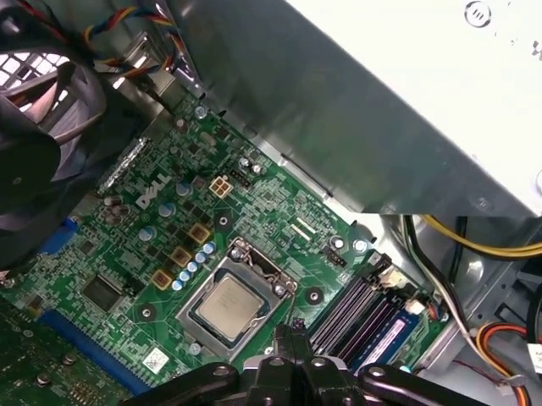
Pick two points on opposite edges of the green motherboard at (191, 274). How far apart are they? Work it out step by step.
Actual size ≈ 16.0 cm
Endpoints: (117, 360), (283, 170)
Apparent size = √((283 − 117)² + (360 − 170)²) = 252 px
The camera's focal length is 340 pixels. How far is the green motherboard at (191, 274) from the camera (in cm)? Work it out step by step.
Depth = focal length × actual size ÷ apparent size = 340 × 16.0 ÷ 252 = 21.6 cm
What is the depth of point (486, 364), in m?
0.231
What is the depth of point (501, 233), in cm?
23.3
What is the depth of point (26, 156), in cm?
11.1
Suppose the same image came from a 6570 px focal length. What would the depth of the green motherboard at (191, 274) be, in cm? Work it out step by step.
Depth = focal length × actual size ÷ apparent size = 6570 × 16.0 ÷ 252 = 417.1 cm
